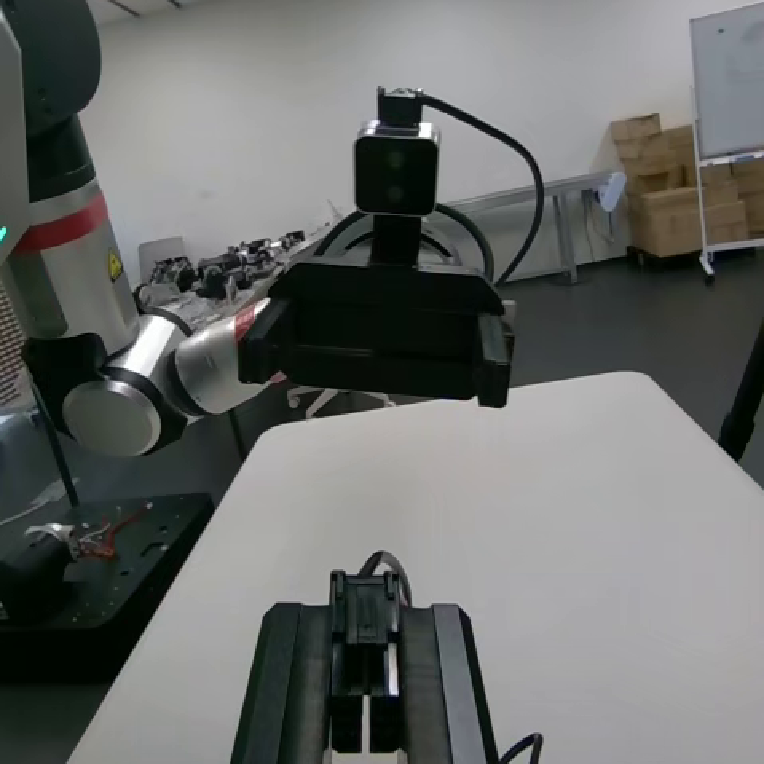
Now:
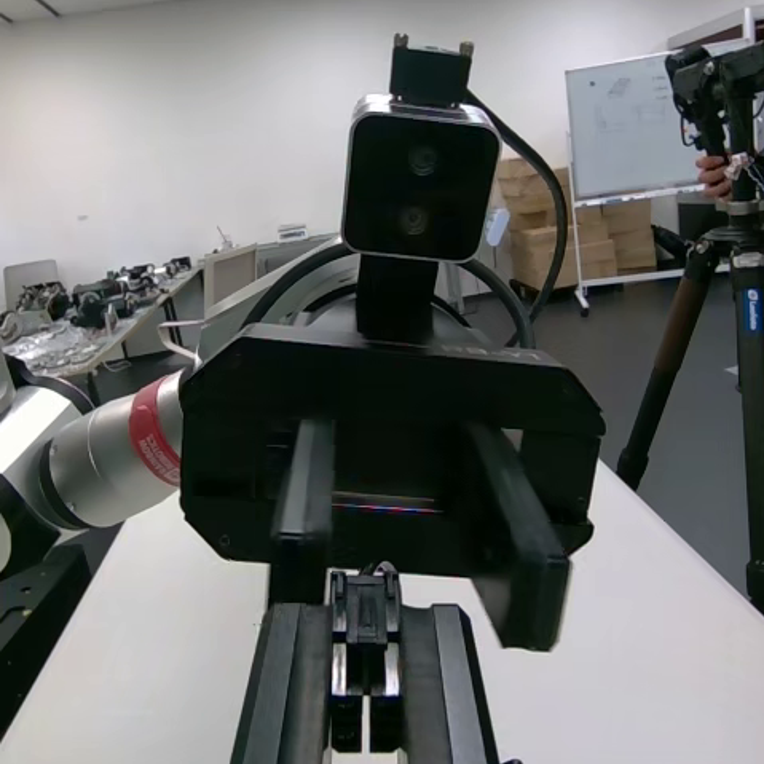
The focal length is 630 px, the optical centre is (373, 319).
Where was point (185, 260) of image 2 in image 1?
[299, 234]
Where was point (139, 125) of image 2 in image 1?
[254, 105]
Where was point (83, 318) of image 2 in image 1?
[207, 289]
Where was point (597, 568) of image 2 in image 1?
[675, 517]
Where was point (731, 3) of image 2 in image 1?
out of view
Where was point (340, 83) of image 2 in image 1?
[447, 51]
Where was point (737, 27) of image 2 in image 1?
out of view
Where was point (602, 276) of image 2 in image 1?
[730, 240]
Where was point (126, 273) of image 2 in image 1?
[245, 247]
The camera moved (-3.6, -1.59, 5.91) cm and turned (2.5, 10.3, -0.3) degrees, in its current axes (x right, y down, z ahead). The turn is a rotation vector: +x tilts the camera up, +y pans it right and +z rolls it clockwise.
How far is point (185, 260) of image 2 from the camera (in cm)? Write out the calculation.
Match in image 1: (299, 234)
Lens distortion: small
Without the rotation = (299, 234) rotated by (-2.5, -10.3, 0.3) degrees = (181, 259)
Parallax in x = 181 - 185 = -4 px, too small to triangulate
Depth ≈ 496.4 cm
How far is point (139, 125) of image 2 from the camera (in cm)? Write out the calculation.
Match in image 1: (254, 105)
Lens distortion: small
Without the rotation = (254, 105) rotated by (-2.5, -10.3, 0.3) degrees = (135, 124)
Parallax in x = 135 - 139 = -4 px, too small to triangulate
Depth ≈ 497.2 cm
